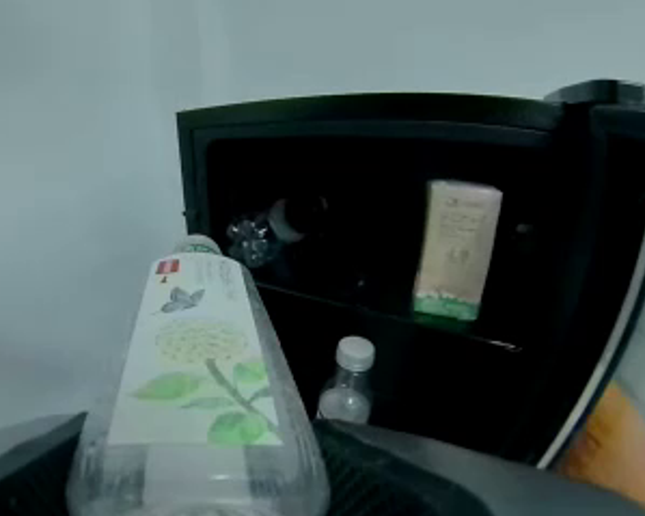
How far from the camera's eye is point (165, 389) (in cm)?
6.7

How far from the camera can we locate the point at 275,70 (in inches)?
23.09

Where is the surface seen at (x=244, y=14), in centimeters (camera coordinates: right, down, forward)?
(-12.1, -48.9, 55.5)

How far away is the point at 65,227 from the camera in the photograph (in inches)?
18.66

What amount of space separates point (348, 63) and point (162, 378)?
2.012ft

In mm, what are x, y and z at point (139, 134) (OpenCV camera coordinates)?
(-384, -279, 607)

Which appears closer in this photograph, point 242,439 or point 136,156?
point 242,439

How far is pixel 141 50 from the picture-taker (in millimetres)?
568

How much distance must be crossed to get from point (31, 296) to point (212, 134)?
0.469 meters

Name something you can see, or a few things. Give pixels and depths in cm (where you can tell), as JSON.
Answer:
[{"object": "pale carton", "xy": [460, 249], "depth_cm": 27.3}, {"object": "small clear bottle", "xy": [348, 383]}]

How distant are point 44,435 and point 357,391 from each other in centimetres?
35.8

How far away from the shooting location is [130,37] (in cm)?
53.4

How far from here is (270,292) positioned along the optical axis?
337mm

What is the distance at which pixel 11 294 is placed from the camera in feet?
1.262

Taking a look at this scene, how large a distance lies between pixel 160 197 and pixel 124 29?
0.394m

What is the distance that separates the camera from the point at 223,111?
0.932ft

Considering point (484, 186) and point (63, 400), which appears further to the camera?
point (63, 400)

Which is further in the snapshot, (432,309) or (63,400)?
(63,400)
